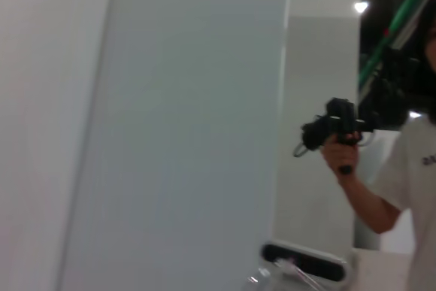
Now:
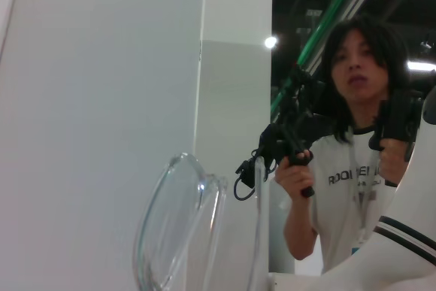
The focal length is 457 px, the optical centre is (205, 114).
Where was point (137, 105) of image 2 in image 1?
[224, 94]
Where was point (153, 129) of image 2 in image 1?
[240, 117]
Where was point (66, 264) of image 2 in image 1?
[165, 240]
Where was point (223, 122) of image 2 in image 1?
[309, 98]
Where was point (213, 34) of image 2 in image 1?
[297, 8]
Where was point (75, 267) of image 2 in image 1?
[173, 243]
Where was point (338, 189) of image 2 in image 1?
[431, 171]
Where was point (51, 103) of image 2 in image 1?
[147, 94]
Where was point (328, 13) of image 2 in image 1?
out of view
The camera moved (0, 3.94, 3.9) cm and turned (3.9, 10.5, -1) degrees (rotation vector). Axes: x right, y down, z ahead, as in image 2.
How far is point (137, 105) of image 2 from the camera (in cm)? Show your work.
In image 1: (224, 94)
Lens distortion: small
With the camera's turn undone = (224, 94) rotated by (-3.9, -10.5, 1) degrees = (140, 125)
Disparity in y = 125 - 105 = 20 px
Pixels from centre = 125 - 114 = 11 px
Depth = (focal length × move down - pixels from centre × move ahead) / disparity = (457 × 3.94 - 11 × 3.9) / 20 = (1800.58 - 42.9) / 20 = 1757.68 / 20 = 87.9 cm
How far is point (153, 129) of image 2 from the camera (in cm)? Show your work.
In image 1: (240, 117)
Lens distortion: small
With the camera's turn undone = (240, 117) rotated by (-3.9, -10.5, 1) degrees = (156, 148)
Disparity in y = 148 - 129 = 19 px
Pixels from centre = 148 - 114 = 34 px
Depth = (focal length × move down - pixels from centre × move ahead) / disparity = (457 × 3.94 - 34 × 3.9) / 19 = (1800.58 - 132.6) / 19 = 1667.98 / 19 = 87.8 cm
